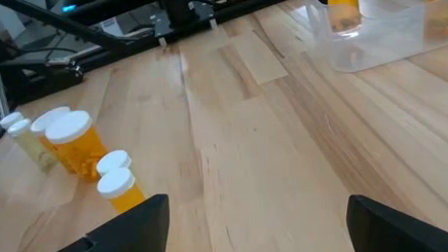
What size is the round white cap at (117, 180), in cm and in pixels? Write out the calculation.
Actual size ≈ 2.6 cm
Edges: (99, 193), (131, 172)
Size in the image = sqrt((131 - 99)^2 + (193 - 172)^2) = 38 px
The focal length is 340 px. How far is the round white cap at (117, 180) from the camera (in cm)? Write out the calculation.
Depth = focal length * actual size / size in the image = 340 * 2.6 / 38 = 23.3 cm
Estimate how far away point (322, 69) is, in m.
0.409
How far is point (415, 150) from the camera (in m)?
0.264
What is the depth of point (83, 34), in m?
0.638
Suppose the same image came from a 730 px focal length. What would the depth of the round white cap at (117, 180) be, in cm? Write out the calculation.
Depth = focal length * actual size / size in the image = 730 * 2.6 / 38 = 49.9 cm
